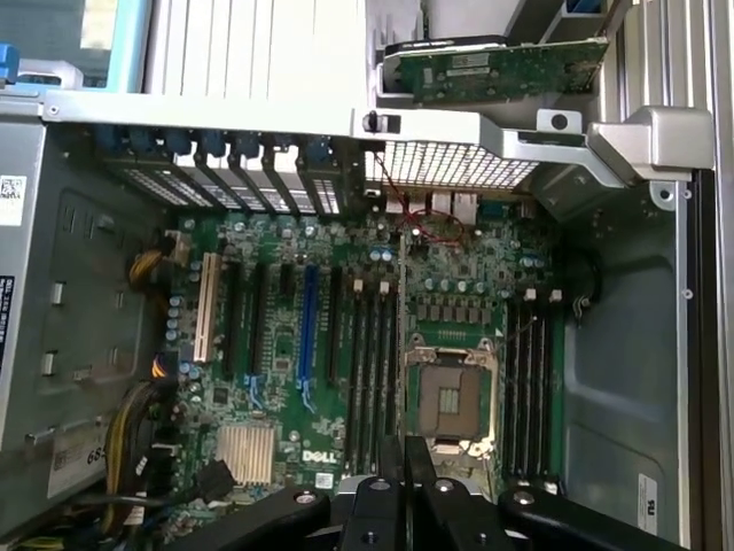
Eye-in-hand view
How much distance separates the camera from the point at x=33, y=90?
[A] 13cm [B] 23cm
B
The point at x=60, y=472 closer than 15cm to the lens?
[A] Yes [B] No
B
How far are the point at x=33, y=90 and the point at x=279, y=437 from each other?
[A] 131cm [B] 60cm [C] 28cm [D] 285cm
C
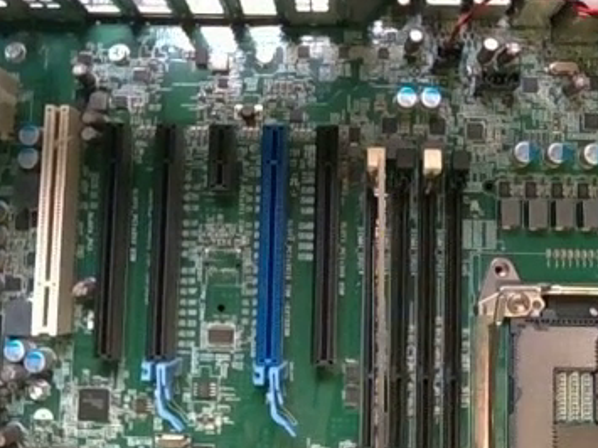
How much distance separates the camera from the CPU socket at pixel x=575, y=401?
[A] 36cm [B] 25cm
B
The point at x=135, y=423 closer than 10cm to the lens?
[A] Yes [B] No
B
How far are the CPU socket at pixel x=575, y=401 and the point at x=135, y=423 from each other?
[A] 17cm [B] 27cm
A
